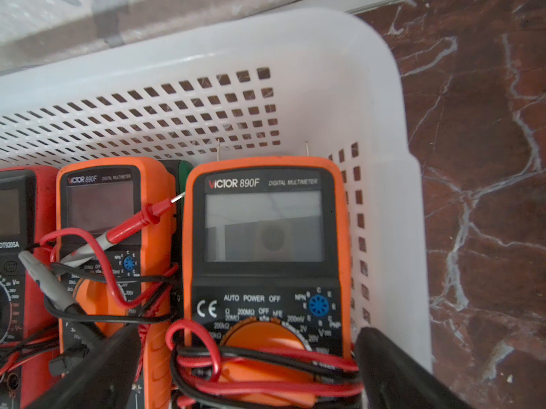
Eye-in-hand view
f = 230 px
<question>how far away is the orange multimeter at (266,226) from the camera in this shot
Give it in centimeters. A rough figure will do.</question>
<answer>11</answer>
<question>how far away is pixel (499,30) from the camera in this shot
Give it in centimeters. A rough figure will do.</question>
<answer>19</answer>
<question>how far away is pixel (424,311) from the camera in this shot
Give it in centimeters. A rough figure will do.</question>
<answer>10</answer>
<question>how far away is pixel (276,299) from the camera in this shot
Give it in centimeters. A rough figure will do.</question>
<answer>10</answer>
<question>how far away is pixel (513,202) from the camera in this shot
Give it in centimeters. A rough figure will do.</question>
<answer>19</answer>
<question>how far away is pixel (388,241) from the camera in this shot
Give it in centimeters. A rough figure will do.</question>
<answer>10</answer>
